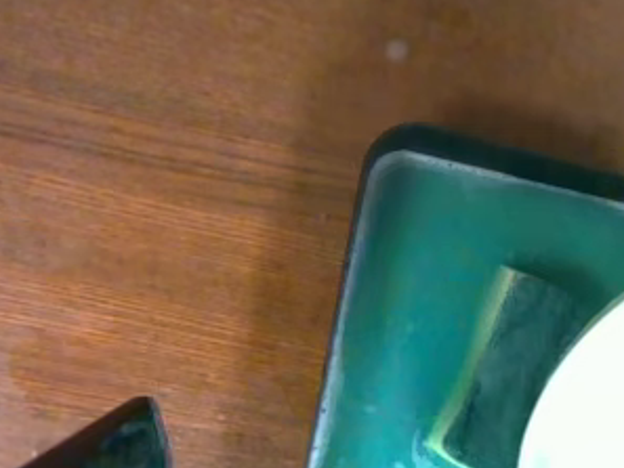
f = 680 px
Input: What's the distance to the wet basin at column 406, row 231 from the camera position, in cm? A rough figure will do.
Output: Maybe 33 cm.
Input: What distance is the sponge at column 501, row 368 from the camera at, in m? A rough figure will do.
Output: I'd say 0.32 m.
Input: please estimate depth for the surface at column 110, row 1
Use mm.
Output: The camera is 338 mm from the surface at column 110, row 1.
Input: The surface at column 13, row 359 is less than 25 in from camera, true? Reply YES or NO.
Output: YES
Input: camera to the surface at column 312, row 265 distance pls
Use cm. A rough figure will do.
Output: Roughly 33 cm from the viewpoint.
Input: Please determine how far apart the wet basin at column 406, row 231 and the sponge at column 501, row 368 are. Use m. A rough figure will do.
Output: About 0.08 m, straight-line.
